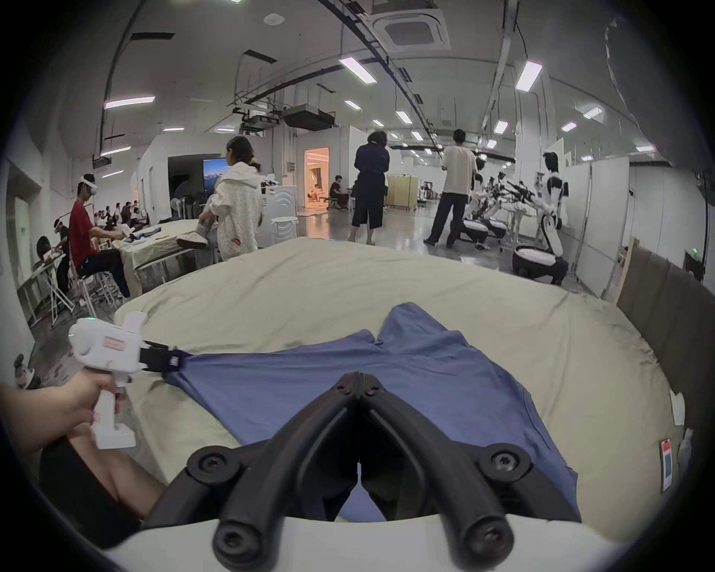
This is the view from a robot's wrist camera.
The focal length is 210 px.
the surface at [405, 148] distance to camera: 667 cm
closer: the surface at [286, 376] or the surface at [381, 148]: the surface at [286, 376]
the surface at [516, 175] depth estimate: 412 cm
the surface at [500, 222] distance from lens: 420 cm
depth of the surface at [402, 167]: 696 cm
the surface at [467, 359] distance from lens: 38 cm
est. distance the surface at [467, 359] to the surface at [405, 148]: 832 cm
